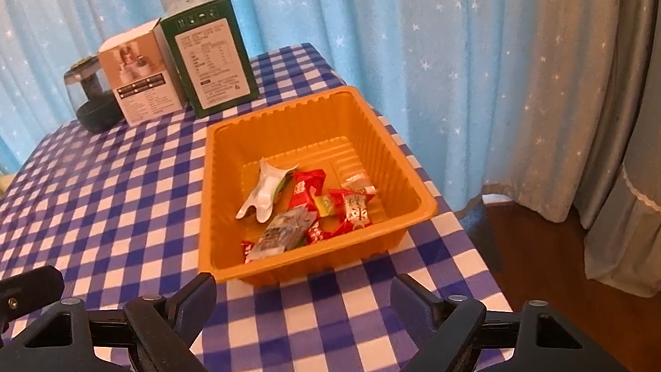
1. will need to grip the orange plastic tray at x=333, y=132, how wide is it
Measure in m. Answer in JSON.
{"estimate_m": 0.21}
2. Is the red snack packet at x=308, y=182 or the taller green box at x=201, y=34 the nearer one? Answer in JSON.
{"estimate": "red snack packet"}
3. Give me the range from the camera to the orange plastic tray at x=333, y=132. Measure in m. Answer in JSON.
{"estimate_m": 0.52}
